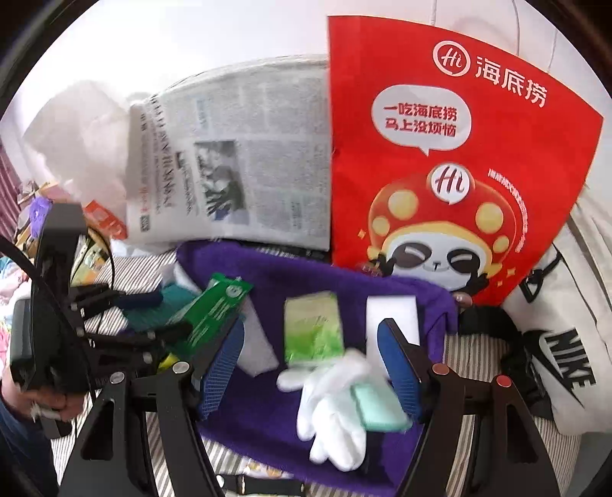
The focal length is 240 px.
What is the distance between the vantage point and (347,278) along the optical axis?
0.249m

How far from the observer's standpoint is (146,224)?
24.4 centimetres

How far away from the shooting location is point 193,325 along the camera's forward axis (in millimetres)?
204

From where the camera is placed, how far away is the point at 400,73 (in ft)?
0.368

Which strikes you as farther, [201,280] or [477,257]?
[201,280]

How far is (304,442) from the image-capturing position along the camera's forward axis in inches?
6.61

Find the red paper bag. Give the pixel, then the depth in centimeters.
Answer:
(459, 161), 14.0 centimeters

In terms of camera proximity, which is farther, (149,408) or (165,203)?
(165,203)

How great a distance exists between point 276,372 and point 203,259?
0.174 metres

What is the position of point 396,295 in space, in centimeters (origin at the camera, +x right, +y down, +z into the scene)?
(8.7, 3.6, 22.7)

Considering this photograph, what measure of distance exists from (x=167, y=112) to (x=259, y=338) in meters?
0.272

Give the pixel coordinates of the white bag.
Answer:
(566, 367)

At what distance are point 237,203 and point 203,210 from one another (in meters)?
0.054

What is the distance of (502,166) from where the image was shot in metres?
0.123

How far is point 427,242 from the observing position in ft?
0.659

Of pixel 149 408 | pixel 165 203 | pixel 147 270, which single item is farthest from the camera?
pixel 147 270

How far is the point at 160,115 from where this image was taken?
7.54 inches

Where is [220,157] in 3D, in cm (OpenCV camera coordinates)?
(-9.5, -10.7, 21.6)

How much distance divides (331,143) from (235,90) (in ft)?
0.330
